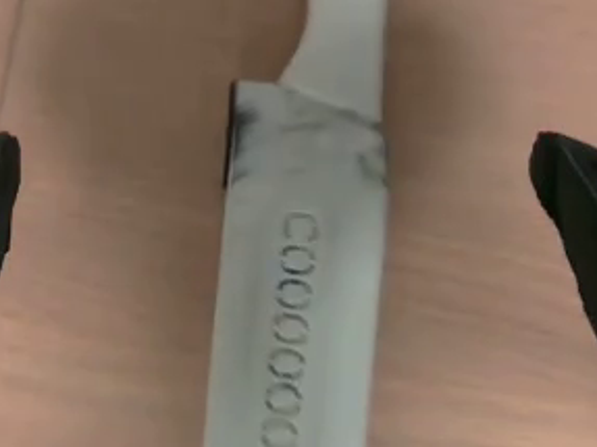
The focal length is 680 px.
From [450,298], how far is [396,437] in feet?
0.142

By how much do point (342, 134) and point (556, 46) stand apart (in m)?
0.081

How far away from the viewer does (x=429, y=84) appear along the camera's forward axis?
0.712 feet

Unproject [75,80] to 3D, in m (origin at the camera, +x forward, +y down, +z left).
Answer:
(0.206, -0.046, 0.071)

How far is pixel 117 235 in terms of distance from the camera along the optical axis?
202 millimetres

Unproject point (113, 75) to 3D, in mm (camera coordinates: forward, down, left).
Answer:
(208, -47, 59)

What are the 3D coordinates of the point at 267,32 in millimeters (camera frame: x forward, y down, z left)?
(214, -62, 10)

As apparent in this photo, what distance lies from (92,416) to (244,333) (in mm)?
51

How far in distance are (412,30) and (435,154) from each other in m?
0.042

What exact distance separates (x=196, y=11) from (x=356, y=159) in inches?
2.83

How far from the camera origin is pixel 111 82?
20.7 centimetres

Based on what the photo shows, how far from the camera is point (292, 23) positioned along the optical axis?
215 mm

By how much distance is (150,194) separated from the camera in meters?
0.204

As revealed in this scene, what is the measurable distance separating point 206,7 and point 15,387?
0.430ft

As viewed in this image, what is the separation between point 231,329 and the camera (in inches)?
7.57

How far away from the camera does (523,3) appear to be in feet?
0.734

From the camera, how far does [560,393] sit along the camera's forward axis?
0.690ft

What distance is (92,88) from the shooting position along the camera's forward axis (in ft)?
0.677
